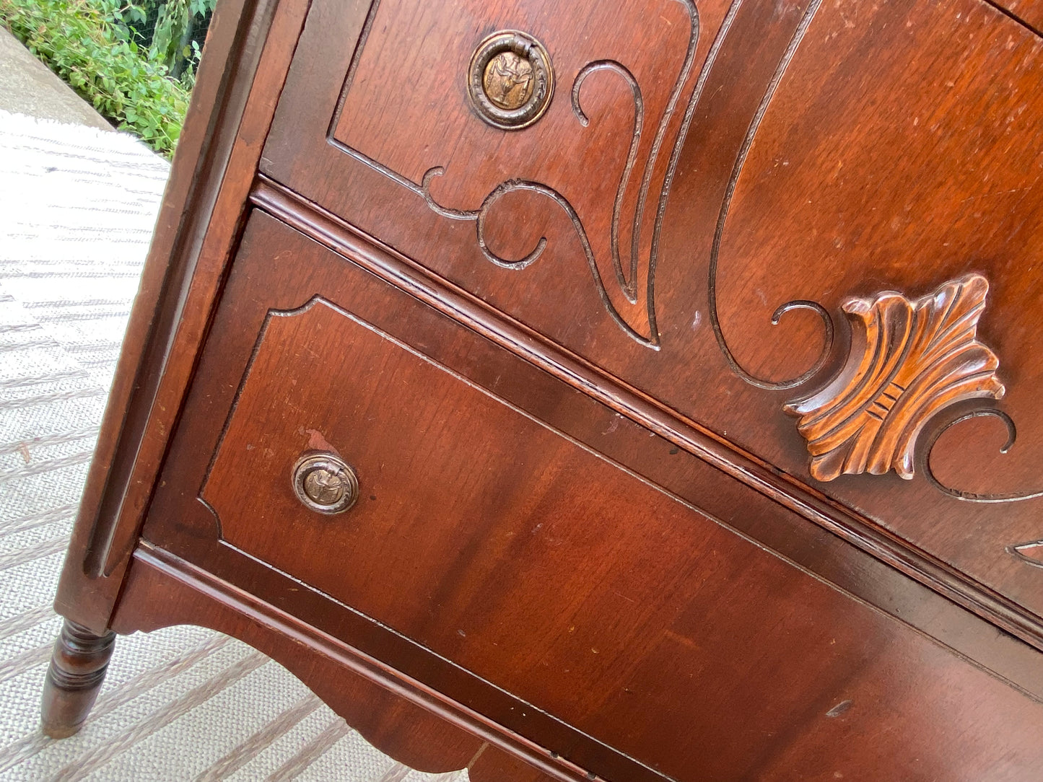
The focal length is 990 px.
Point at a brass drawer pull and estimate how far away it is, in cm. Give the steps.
Pixel: (510, 79)
Edge pixels: (509, 30), (512, 129)
Span in the image = √((512 − 509)² + (129 − 30)²) = 99 px
Physical span ≈ 5.3 cm
Depth = focal length × physical span / span in the image = 990 × 5.3 / 99 = 53.0 cm
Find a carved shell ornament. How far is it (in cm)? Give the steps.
Pixel: (898, 379)
Edge pixels: (813, 477), (988, 283)
Span in the image = √((988 − 813)² + (477 − 283)²) = 261 px
Physical span ≈ 14.7 cm
Depth = focal length × physical span / span in the image = 990 × 14.7 / 261 = 55.8 cm
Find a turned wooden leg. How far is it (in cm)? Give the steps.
Pixel: (74, 678)
Edge pixels: (55, 737), (89, 630)
Span in the image = √((89 − 55)² + (737 − 630)²) = 112 px
Physical span ≈ 8.9 cm
Depth = focal length × physical span / span in the image = 990 × 8.9 / 112 = 78.7 cm
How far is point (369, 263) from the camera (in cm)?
58.4
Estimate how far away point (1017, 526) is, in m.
0.600
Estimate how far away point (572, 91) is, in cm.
53.0
